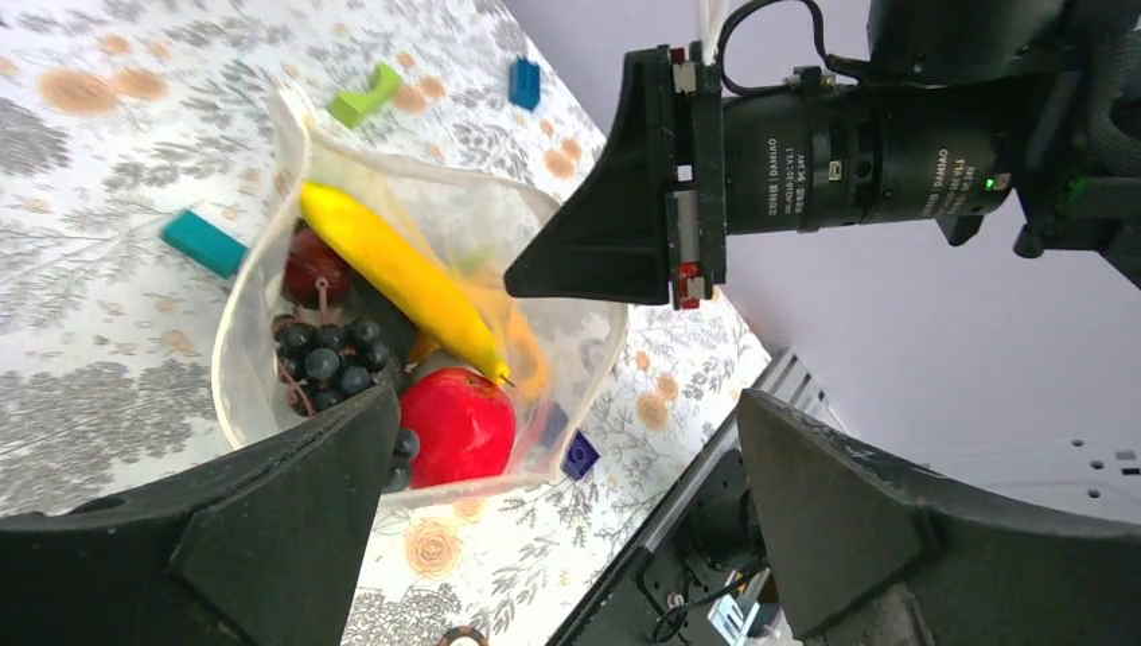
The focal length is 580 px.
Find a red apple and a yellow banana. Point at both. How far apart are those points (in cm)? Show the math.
Red apple: at (458, 411), depth ≈ 32.7 cm
Yellow banana: at (405, 276), depth ≈ 36.1 cm
Offset across the image ≈ 8.8 cm
Depth offset = 36.1 - 32.7 = 3.4 cm
Distance = sqrt(offset across the image^2 + depth offset^2) = sqrt(8.8^2 + 3.4^2) = 9.4 cm
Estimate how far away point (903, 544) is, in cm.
7.5
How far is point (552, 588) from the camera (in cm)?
44.5
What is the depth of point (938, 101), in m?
0.205
